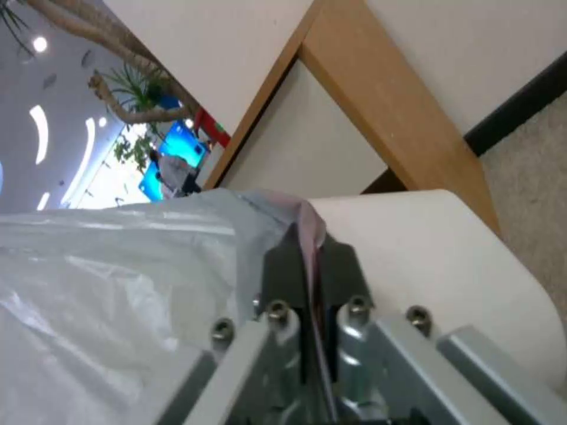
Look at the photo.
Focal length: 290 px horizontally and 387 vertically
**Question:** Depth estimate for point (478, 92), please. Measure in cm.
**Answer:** Looks like 59.6 cm.

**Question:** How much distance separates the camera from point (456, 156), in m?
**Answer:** Somewhere near 0.538 m.

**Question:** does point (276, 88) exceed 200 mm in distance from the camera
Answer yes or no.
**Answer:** yes

